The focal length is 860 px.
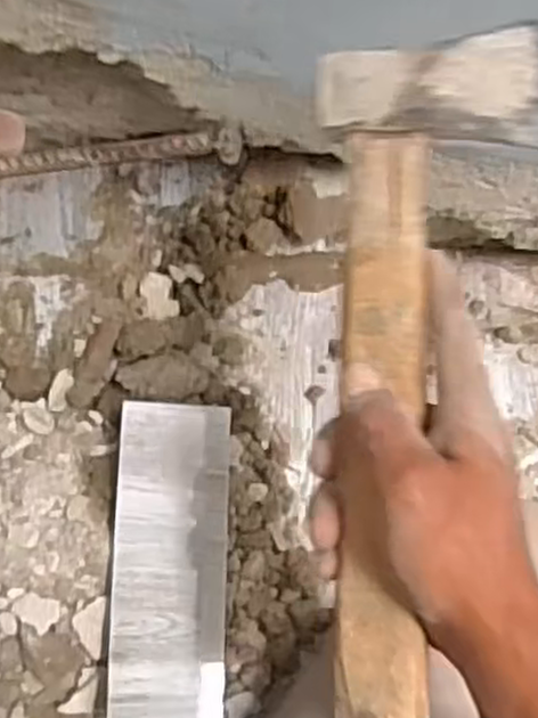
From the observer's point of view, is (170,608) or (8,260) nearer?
(170,608)

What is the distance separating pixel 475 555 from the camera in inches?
11.52

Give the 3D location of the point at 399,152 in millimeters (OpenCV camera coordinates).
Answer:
(56, -86, 367)

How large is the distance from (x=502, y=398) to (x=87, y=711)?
452mm

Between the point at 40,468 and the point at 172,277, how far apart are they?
0.484 ft

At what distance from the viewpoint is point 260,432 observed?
557mm

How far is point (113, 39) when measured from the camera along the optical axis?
431 millimetres

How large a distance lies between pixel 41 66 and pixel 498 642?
1.294 feet

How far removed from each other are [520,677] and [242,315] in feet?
1.121

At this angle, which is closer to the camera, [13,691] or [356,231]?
[356,231]

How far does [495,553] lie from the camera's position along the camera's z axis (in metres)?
0.296

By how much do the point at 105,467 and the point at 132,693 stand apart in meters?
0.134

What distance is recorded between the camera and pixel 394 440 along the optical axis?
307 millimetres

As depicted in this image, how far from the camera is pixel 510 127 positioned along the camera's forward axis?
0.355m

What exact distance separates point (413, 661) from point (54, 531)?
0.892 ft

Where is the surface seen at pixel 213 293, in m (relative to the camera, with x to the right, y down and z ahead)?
(-0.035, -0.042, 0.573)

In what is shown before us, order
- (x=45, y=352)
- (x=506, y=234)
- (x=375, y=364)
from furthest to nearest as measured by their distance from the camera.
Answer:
(x=506, y=234), (x=45, y=352), (x=375, y=364)

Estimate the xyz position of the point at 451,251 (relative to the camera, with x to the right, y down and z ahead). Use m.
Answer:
(0.170, -0.099, 0.794)

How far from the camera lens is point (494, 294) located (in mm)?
795

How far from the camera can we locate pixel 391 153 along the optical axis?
1.205ft

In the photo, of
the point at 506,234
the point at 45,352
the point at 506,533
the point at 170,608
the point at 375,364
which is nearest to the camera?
the point at 506,533

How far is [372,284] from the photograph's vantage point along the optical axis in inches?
13.91

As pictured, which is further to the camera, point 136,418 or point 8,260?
point 8,260
